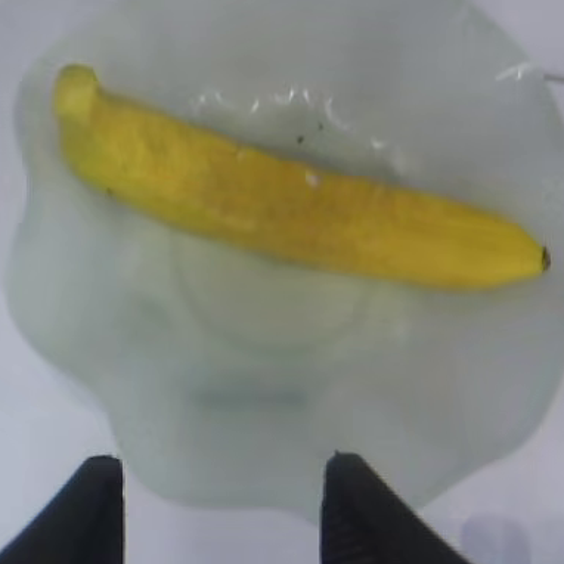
lateral move to align with the banana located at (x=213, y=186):
left 0.1 inches
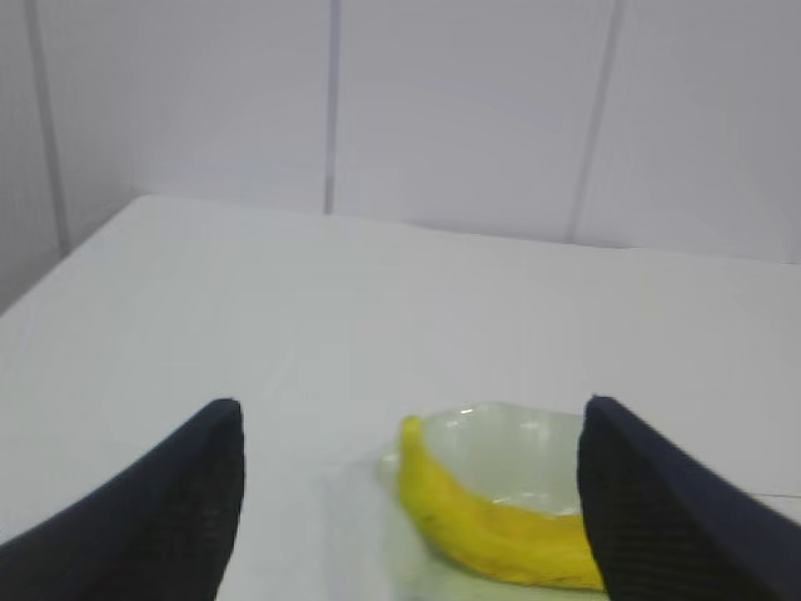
lateral move to align with the banana:
right 2.5 inches
